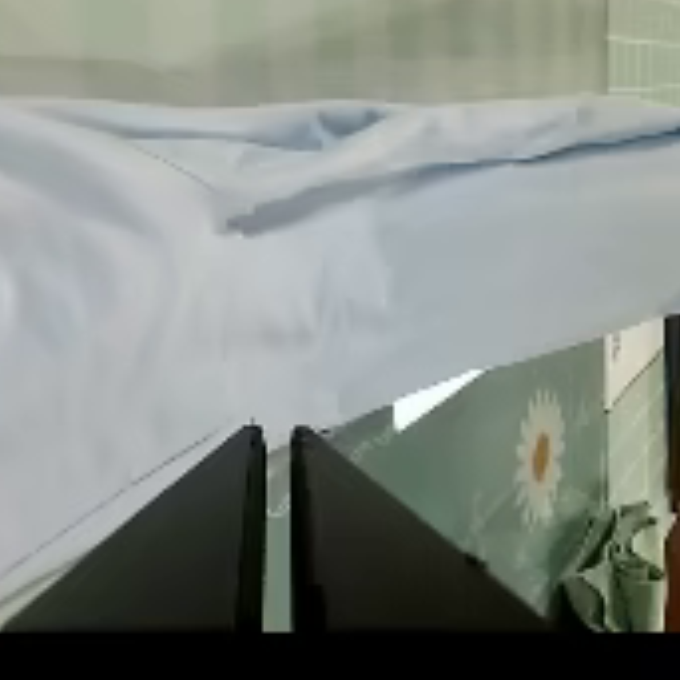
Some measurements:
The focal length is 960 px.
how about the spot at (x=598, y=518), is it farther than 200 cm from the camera No
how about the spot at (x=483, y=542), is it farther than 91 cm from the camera No
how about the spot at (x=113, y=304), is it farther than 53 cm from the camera No
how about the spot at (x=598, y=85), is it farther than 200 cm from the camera No
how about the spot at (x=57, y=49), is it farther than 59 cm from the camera No
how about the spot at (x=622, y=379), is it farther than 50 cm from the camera Yes
